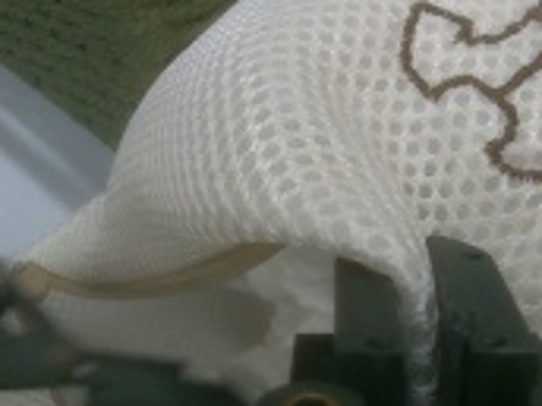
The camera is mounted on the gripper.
How do the point at (345, 388) and the point at (67, 105) compare, which is closer to the camera? Tell me briefly. the point at (345, 388)
How do the point at (234, 45) and the point at (55, 58) compare, which is closer to the camera? Tell me briefly. the point at (234, 45)
How do the point at (496, 143) and the point at (458, 291) compare, which is closer to the camera? Tell me briefly. the point at (458, 291)
Say the depth of the point at (234, 203). (Unit: inches) Answer in a sentence. The point at (234, 203) sits about 4.0 inches away.
What's the length of the vector from the point at (67, 105) to the point at (458, 291) (inches)? Answer in a sentence. They're about 11.3 inches apart.
